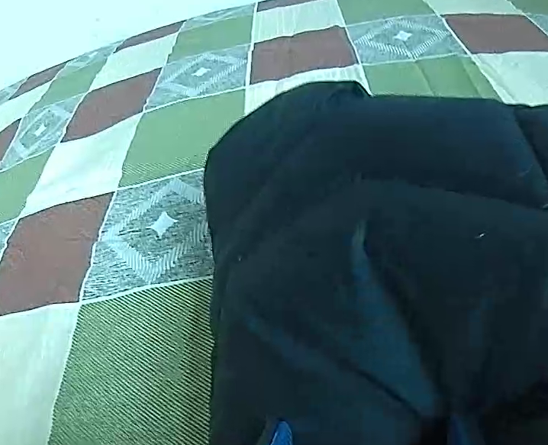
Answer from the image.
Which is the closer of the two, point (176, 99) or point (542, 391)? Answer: point (542, 391)
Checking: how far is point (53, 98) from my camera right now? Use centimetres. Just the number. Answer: 55.5
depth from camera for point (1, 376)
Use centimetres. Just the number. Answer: 24.1
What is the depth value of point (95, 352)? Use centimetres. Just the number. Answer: 23.5
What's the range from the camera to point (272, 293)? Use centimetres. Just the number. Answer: 12.4
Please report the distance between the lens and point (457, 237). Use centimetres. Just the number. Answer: 10.6
